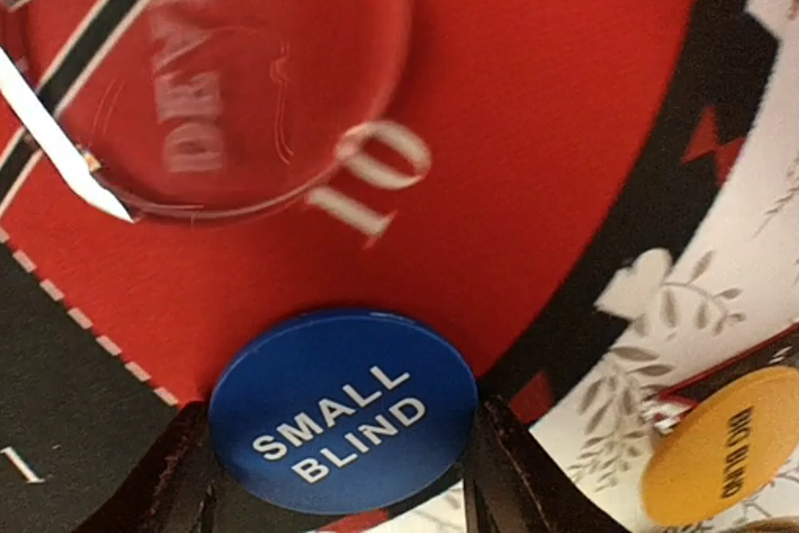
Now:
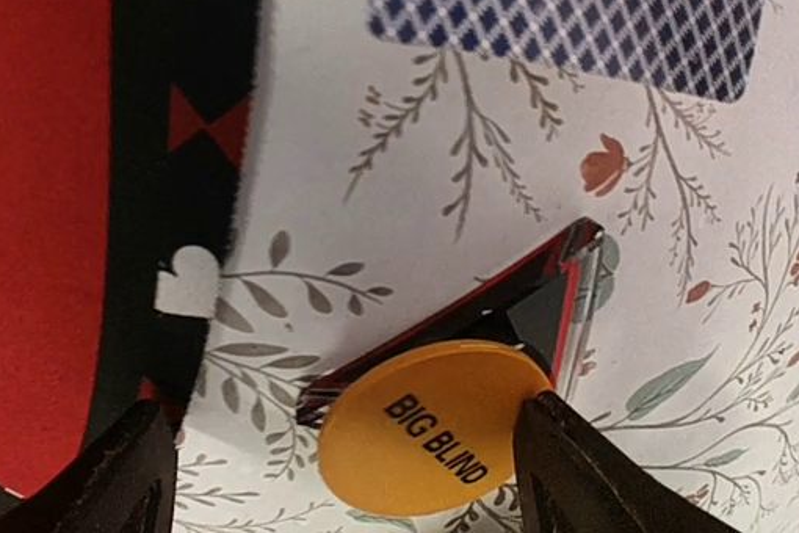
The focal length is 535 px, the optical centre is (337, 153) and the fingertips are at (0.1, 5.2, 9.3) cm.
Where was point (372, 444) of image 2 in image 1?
[696, 451]
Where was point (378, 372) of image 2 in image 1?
[737, 385]
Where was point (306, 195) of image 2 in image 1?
[736, 224]
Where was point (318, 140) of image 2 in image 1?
[759, 182]
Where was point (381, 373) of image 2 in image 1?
[739, 386]
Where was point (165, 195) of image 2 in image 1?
[665, 198]
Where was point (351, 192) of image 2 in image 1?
[761, 229]
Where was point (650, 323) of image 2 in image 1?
out of view
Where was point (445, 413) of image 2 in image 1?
[757, 428]
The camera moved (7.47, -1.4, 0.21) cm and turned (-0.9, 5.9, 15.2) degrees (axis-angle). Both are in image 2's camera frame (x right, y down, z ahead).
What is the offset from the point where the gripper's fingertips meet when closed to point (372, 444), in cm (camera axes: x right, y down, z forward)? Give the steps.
In image 1: (696, 451)
Lens distortion: too large to triangulate
Estimated depth ≈ 9.0 cm
Right of the camera ≈ 0.6 cm
Down from the camera ≈ 5.4 cm
Offset = (right, down, depth) − fingertips = (0.6, 5.4, 9.0) − (0.1, 5.2, 9.3) = (0.5, 0.2, -0.3) cm
Between the fingers? yes
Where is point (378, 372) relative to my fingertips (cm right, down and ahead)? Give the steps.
In image 1: (737, 385)
Lens distortion: too large to triangulate
Estimated depth ≈ 8.6 cm
Right of the camera ≈ 0.7 cm
Down from the camera ≈ 3.7 cm
Offset = (right, down, depth) − fingertips = (0.7, 3.7, 8.6) − (0.1, 5.2, 9.3) = (0.6, -1.5, -0.7) cm
Between the fingers? maybe
